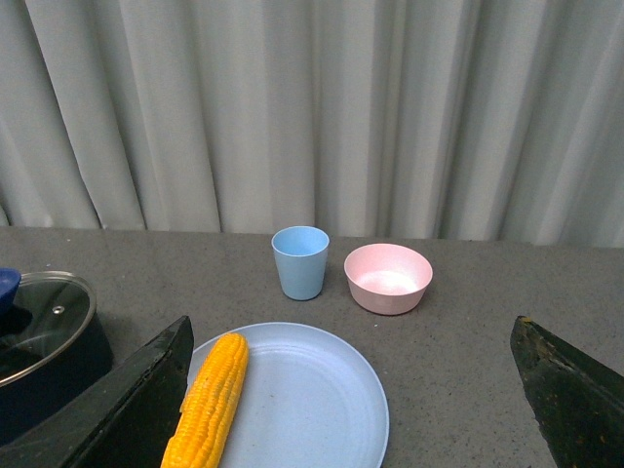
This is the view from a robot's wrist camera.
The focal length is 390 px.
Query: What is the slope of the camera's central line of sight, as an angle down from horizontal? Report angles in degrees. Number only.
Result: 30
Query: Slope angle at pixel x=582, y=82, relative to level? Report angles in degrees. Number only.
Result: 90
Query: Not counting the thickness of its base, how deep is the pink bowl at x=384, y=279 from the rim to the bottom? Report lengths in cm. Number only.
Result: 4.2
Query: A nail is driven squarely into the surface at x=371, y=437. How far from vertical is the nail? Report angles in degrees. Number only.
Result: 35
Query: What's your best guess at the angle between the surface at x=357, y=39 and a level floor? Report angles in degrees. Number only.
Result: 88
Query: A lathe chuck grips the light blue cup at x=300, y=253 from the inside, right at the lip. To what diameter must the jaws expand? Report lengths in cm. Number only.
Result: 7.3
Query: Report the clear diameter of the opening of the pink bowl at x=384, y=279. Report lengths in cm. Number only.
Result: 10.9
